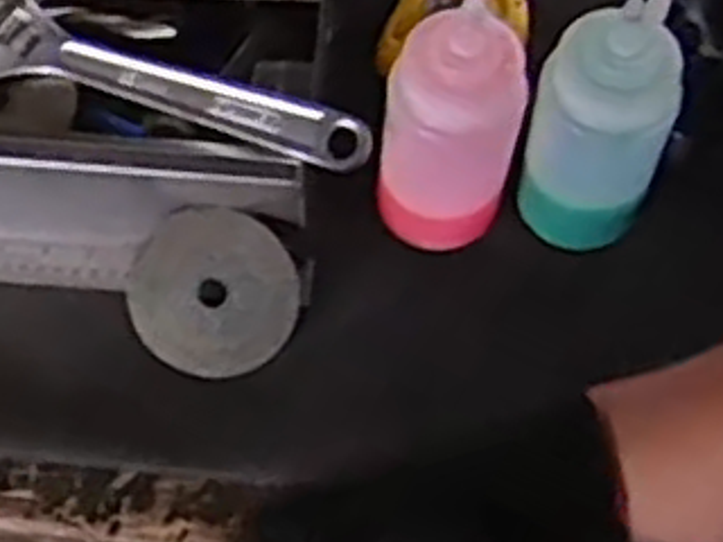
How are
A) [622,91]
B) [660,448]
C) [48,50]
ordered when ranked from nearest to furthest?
1. [660,448]
2. [622,91]
3. [48,50]

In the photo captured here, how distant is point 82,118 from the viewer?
0.687 metres

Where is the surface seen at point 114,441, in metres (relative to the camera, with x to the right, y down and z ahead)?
(-0.128, 0.088, 0.672)

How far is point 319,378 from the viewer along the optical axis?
669 millimetres

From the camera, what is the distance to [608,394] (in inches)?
19.77

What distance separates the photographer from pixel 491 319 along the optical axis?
709mm

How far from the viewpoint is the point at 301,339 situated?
0.680m

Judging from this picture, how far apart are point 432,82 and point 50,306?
0.820 feet

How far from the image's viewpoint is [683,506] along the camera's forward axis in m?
0.500

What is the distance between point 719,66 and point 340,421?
0.975ft

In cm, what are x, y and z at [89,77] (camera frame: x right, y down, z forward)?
(-14.3, -10.1, 67.3)

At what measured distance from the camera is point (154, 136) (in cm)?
66.6

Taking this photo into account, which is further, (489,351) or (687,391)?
(489,351)

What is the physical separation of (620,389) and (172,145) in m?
0.272

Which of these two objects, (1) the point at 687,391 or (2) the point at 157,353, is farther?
(2) the point at 157,353

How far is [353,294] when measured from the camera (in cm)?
70.4

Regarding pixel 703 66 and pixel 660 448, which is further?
pixel 703 66

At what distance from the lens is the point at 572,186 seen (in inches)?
25.91

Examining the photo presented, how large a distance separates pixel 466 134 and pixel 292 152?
0.087 metres

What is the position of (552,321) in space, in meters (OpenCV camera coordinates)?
(0.103, 0.027, 0.711)

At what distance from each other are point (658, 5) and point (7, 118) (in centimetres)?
34.4

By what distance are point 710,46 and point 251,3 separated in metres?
0.264

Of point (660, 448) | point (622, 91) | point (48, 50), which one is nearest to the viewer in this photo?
point (660, 448)
